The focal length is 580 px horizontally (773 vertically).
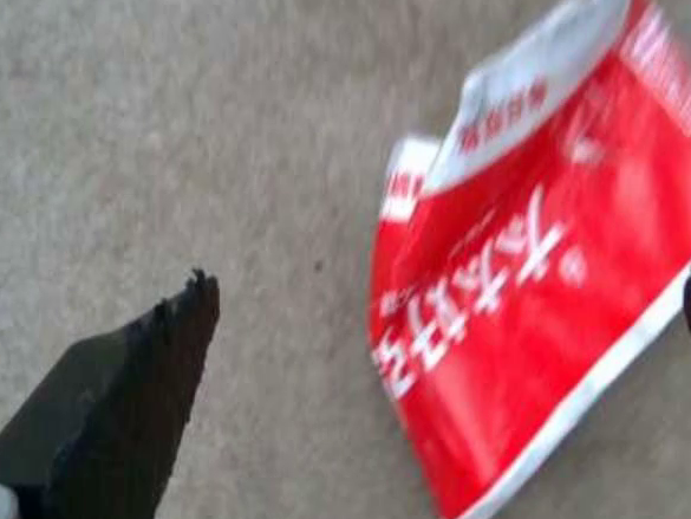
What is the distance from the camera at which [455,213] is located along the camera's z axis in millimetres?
183

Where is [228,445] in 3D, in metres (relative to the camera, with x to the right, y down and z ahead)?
(-0.041, 0.050, 0.210)

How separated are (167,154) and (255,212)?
46 millimetres

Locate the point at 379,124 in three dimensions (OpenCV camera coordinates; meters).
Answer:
(0.016, -0.044, 0.251)

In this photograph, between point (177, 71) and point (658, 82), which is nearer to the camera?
point (658, 82)

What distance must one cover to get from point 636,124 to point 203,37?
0.191m

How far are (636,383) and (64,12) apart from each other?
0.928 ft

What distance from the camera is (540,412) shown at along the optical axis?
179 millimetres

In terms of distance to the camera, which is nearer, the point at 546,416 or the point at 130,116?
the point at 546,416

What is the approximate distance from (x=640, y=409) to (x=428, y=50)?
0.147 meters

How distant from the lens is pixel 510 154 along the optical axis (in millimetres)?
183

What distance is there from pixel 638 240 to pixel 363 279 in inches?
4.03

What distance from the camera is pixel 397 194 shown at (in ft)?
0.650

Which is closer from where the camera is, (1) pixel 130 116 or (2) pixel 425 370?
(2) pixel 425 370

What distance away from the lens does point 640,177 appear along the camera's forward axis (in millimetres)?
200

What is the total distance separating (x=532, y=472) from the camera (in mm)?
175

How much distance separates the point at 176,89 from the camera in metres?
0.269

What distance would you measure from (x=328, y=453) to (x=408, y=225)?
6.8 cm

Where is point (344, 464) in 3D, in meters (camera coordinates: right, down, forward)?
(0.000, 0.054, 0.202)

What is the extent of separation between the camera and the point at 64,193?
0.255 metres

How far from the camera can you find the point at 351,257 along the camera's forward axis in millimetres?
231
